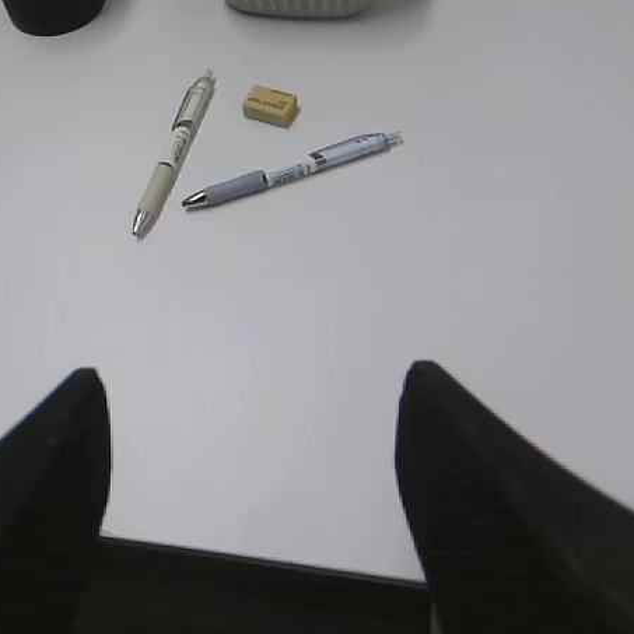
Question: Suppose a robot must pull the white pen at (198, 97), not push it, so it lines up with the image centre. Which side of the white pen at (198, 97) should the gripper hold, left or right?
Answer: Right.

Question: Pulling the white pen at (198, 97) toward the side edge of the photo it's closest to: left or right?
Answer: Left.

